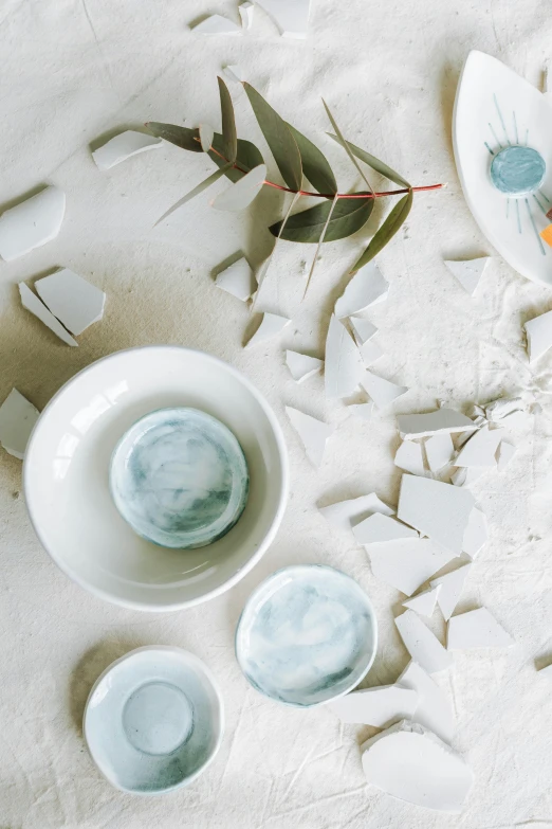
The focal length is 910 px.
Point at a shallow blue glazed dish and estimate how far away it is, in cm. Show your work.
Location: (153, 720)
Edge pixels: (124, 791), (184, 650)
Apparent span = sqrt((184 - 124)^2 + (791 - 650)^2) = 153 px
Actual span ≈ 10.4 cm
Depth = focal length * actual span / apparent span = 910 * 10.4 / 153 = 61.9 cm
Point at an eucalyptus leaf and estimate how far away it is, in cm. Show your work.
Location: (277, 139)
Edge pixels: (250, 84), (300, 187)
Apparent span = sqrt((300 - 250)^2 + (187 - 84)^2) = 114 px
Actual span ≈ 7.2 cm
Depth = focal length * actual span / apparent span = 910 * 7.2 / 114 = 57.5 cm
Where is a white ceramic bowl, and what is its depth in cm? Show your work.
Location: (87, 478)
Edge pixels: (108, 598), (188, 348)
Apparent span = sqrt((188 - 108)^2 + (598 - 348)^2) = 262 px
Actual span ≈ 16.3 cm
Depth = focal length * actual span / apparent span = 910 * 16.3 / 262 = 56.6 cm
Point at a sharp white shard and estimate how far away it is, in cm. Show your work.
Location: (417, 768)
Edge pixels: (365, 742), (468, 792)
Apparent span = sqrt((468 - 365)^2 + (792 - 742)^2) = 114 px
Actual span ≈ 8.0 cm
Depth = focal length * actual span / apparent span = 910 * 8.0 / 114 = 63.9 cm
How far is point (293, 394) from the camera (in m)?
0.619
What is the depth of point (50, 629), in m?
0.624
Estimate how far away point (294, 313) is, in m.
0.617
